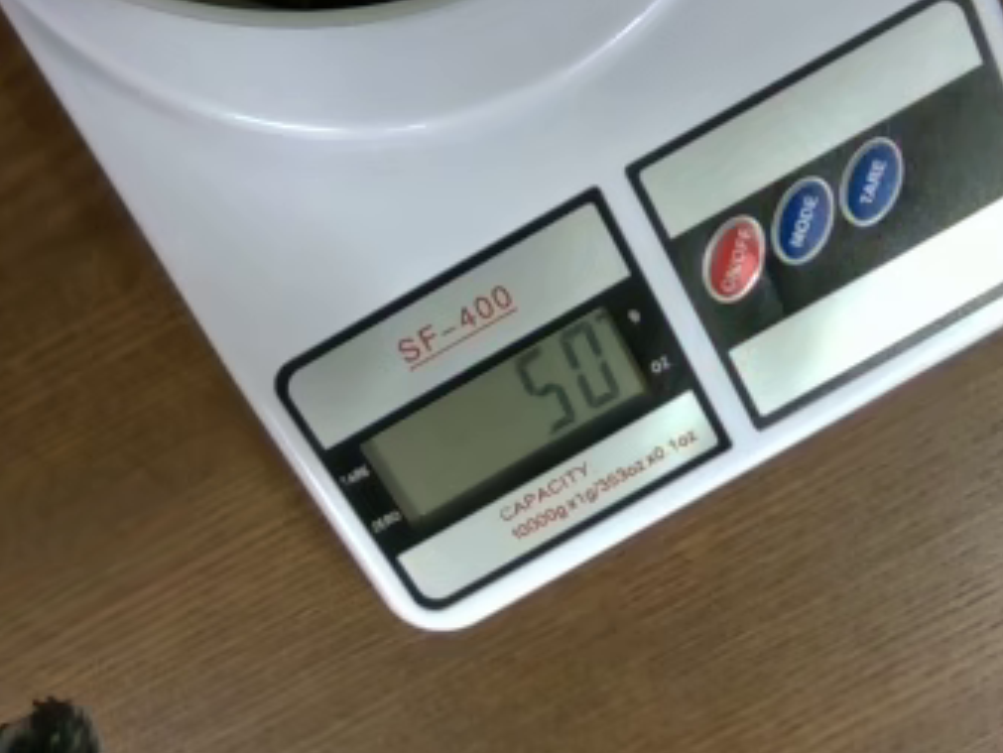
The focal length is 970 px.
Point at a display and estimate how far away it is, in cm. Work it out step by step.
Position in the image: (525, 447)
Edges: (385, 484), (623, 349)
Size in the image = sqrt((623 - 385)^2 + (484 - 349)^2) = 274 px
Actual size: about 5.1 cm
Depth = focal length * actual size / size in the image = 970 * 5.1 / 274 = 18.1 cm
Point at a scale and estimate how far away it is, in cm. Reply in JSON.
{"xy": [808, 284], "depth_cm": 18.1}
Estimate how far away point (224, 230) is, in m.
0.166
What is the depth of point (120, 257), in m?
0.191
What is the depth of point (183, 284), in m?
0.168
